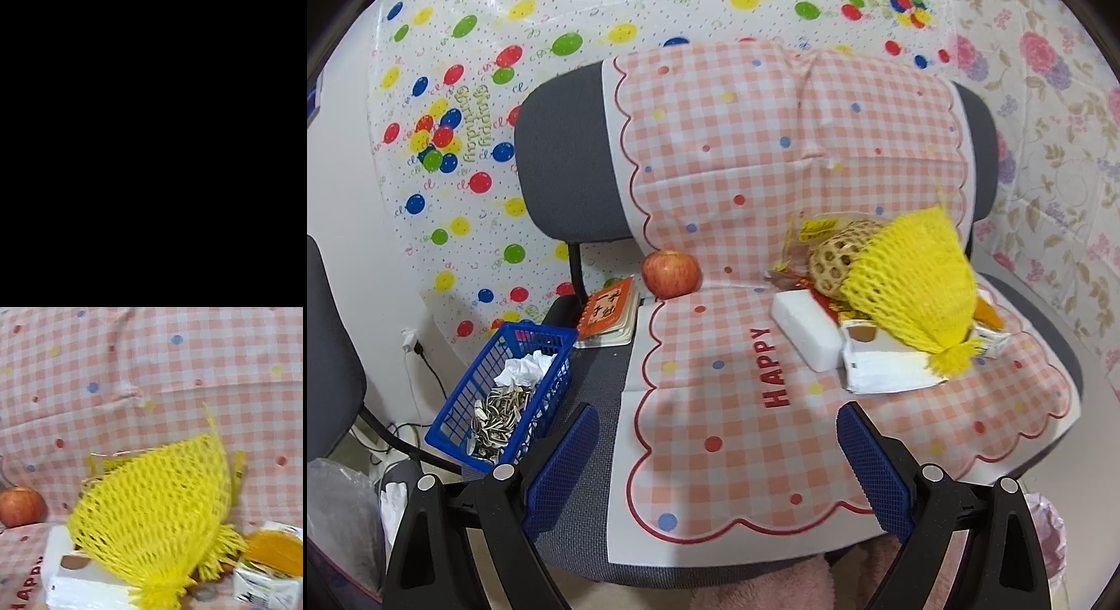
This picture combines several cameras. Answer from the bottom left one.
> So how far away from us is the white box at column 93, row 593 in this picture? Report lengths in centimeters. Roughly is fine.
It's about 32 centimeters away.
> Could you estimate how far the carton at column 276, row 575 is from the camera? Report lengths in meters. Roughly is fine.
0.31 meters or so.
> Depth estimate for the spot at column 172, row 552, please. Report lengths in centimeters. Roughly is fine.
Around 31 centimeters.
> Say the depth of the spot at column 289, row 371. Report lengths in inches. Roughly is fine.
The camera is 18 inches from the spot at column 289, row 371.
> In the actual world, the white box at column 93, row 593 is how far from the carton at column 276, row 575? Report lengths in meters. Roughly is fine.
Around 0.18 meters, point to point.
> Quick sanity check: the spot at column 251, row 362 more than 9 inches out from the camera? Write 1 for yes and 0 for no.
1
